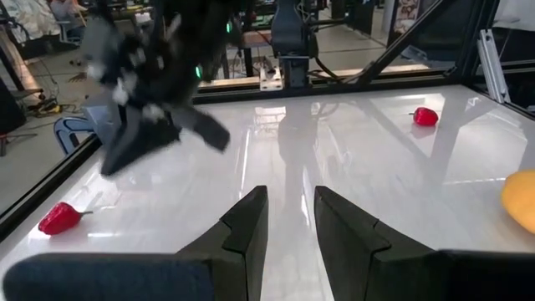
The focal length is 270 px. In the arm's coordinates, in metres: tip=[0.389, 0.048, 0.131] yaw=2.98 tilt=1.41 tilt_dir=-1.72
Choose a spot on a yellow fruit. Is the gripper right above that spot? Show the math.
Yellow fruit: at (519, 188)
Where the gripper would land: below the picture
Offset right in the picture ≈ 0.206 m
Offset up in the picture ≈ 0.109 m
Picture right, in the arm's axes = (cos(yaw), sin(yaw)) = (cos(2.98), sin(2.98)) = (-0.987, 0.161)
Picture up, in the arm's axes = (-sin(yaw), cos(yaw)) = (-0.161, -0.987)
Move = offset right * picture right + offset up * picture up = 0.206 * (-0.987, 0.161) + 0.109 * (-0.161, -0.987) = (-0.221, -0.074) m
New position = tip + move = (0.389, 0.048) + (-0.221, -0.074) = (0.168, -0.026) m
Length of the move = sqrt((-0.221)^2 + (-0.074)^2) = 0.233 m
Lined up (within 0.02 m)? 0.233 >= 0.02, so no
